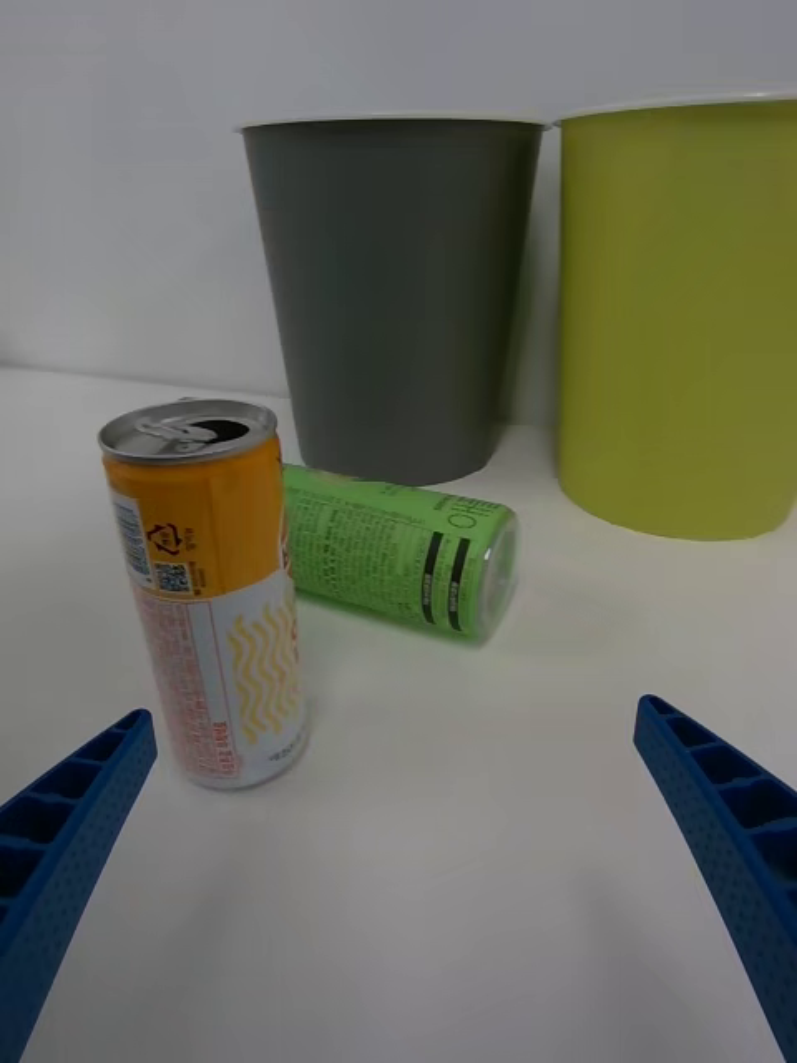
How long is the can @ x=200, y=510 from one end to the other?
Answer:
13.9 centimeters.
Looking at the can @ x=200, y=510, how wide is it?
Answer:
4.8 centimeters.
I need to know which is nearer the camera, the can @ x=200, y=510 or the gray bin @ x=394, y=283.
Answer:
The can.
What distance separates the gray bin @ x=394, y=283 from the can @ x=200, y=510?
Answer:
26.2 centimeters.
